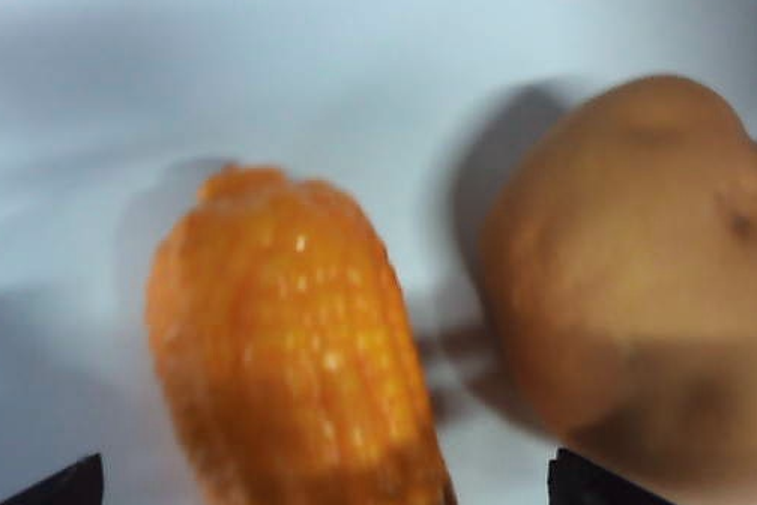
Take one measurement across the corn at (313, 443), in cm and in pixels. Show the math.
Physical span ≈ 4.3 cm
Edges: (196, 475), (430, 413)
Apparent span = √((430 − 196)² + (475 − 413)²) = 242 px
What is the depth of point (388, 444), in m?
0.113
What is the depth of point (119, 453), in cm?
16.2
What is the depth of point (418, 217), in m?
0.174
